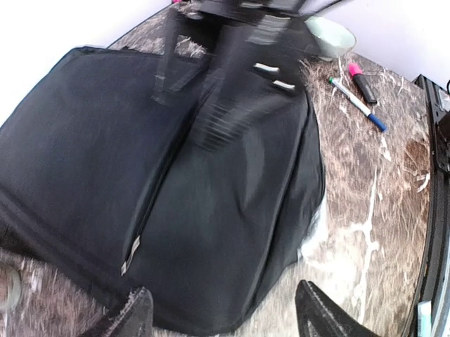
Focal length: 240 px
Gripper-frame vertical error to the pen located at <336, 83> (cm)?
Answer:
Go 7.3 centimeters up.
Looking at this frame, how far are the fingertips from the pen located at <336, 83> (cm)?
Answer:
Looks like 42.5 centimeters.
